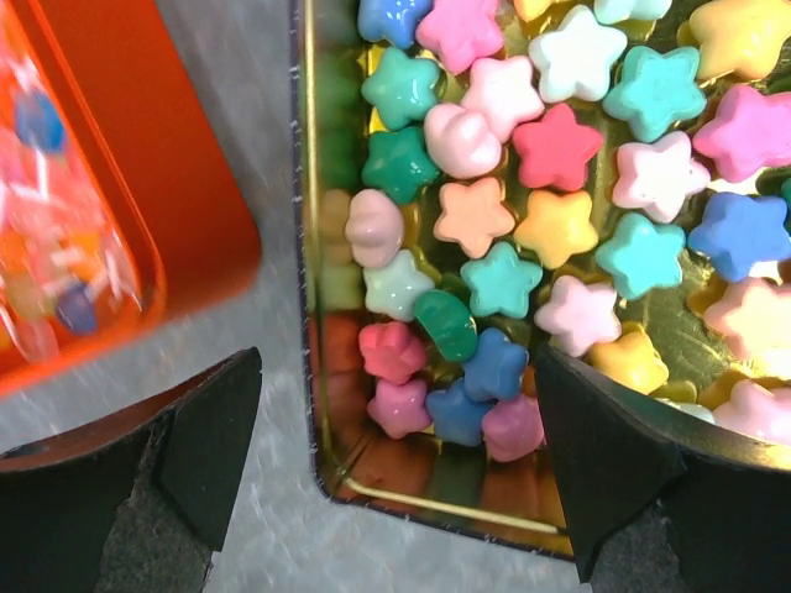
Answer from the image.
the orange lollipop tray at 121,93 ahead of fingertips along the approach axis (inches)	2.4
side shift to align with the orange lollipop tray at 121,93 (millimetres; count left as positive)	+84
